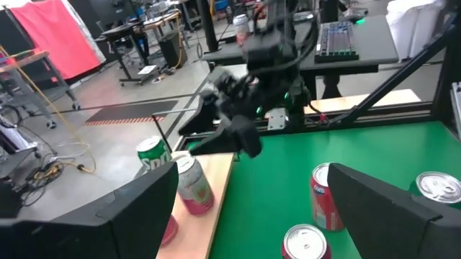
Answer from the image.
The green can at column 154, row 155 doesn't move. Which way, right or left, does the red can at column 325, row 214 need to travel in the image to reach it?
left

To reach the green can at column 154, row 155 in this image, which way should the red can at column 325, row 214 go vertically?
up

